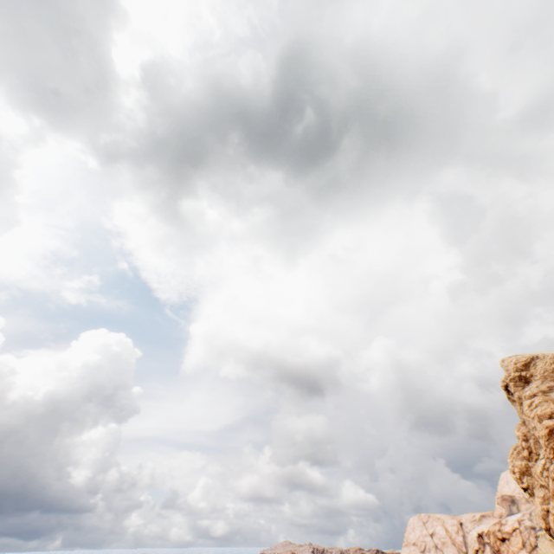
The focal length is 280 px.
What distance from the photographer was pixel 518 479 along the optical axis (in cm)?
2845

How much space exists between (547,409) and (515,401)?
8092 millimetres

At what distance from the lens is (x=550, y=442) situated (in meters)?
23.6

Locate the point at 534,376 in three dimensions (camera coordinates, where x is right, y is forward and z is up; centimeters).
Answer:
(3193, 3434, -1240)

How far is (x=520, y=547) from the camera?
72.2 m

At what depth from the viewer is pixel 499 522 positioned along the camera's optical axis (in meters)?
77.9

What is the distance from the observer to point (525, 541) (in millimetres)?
72000

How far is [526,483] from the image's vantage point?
27594 millimetres

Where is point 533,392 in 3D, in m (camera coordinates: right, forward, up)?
(30.52, 32.94, -13.74)

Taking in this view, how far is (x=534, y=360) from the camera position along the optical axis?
35344 millimetres

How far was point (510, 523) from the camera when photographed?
251 feet

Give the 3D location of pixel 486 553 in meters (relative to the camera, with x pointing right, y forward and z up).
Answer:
(60.20, 79.44, -79.31)

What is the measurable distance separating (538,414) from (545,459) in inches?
170

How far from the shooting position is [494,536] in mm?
77375

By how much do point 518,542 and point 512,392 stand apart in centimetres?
7436

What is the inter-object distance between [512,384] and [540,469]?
1217 cm

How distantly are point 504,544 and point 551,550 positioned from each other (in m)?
22.6
